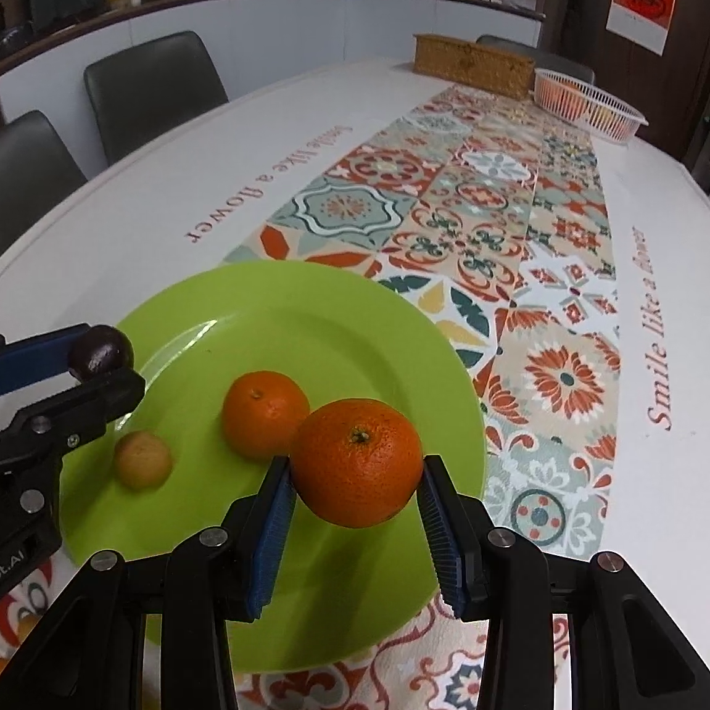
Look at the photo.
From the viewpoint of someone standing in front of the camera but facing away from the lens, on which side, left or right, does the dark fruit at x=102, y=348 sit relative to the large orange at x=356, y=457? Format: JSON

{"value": "left"}

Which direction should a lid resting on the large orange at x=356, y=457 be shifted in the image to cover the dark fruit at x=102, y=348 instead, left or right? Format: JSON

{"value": "left"}

